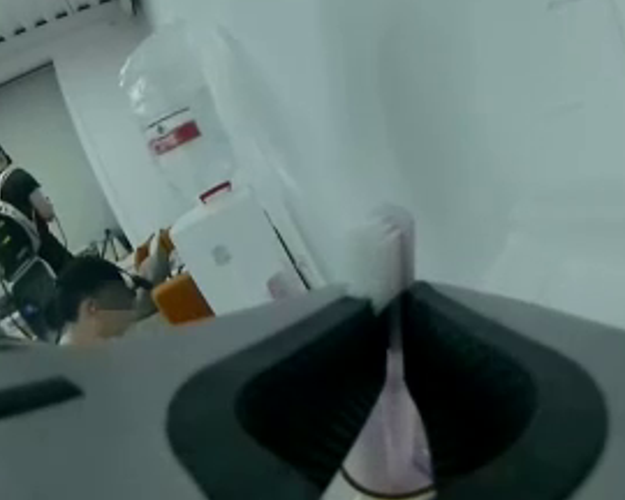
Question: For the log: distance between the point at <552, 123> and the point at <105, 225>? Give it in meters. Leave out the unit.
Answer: 4.220

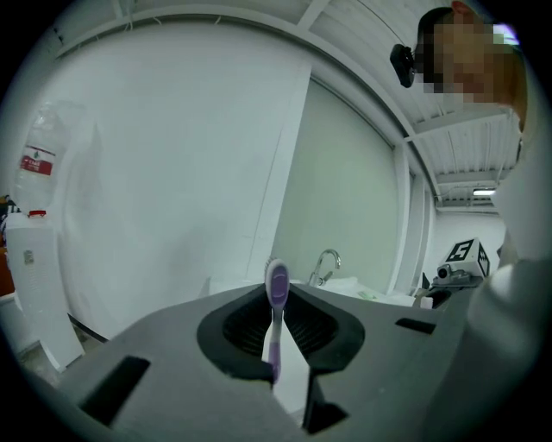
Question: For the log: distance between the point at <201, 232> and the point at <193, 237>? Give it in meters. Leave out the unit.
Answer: 0.040

